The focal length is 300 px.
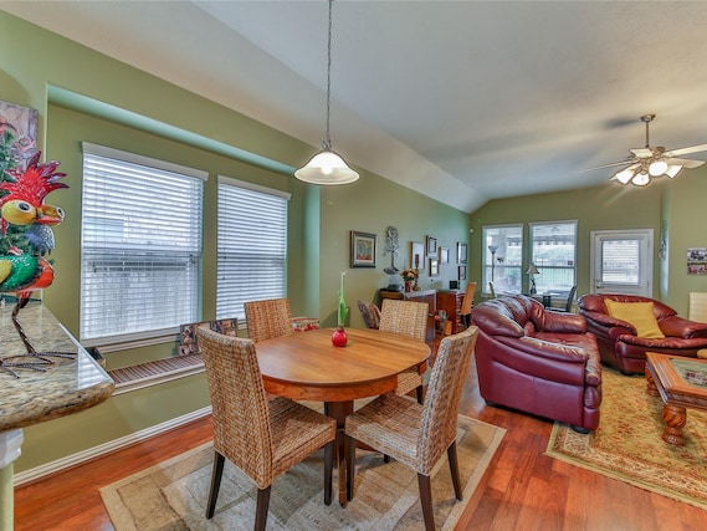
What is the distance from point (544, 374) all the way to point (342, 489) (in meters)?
1.93

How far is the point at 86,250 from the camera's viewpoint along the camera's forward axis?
2211 millimetres

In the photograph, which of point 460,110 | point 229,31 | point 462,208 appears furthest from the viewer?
point 462,208

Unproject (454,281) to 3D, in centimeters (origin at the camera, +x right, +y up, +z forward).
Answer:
(222, -36, 690)

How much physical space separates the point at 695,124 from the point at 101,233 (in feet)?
20.5

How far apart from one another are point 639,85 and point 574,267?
15.3 feet

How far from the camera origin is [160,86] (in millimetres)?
2268

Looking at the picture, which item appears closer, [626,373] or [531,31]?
[531,31]

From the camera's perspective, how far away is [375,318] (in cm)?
354

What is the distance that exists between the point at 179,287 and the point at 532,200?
292 inches

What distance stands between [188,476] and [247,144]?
2.75 metres

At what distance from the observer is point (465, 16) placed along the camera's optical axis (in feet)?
6.72

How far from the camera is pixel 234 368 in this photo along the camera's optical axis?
4.28 ft

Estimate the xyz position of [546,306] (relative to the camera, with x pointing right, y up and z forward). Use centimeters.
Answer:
(367, -79, 600)

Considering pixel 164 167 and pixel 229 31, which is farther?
pixel 164 167

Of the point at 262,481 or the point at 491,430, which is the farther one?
the point at 491,430

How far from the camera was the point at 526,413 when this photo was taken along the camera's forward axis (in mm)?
2826

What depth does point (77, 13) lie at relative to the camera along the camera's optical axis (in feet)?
5.70

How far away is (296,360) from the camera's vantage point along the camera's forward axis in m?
1.76

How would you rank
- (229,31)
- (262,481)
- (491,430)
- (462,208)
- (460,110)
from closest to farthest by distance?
(262,481), (229,31), (491,430), (460,110), (462,208)

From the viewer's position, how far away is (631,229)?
610 centimetres

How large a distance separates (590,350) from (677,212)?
3.75 meters

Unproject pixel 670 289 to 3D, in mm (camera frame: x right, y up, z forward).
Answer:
(5185, -388, 5240)
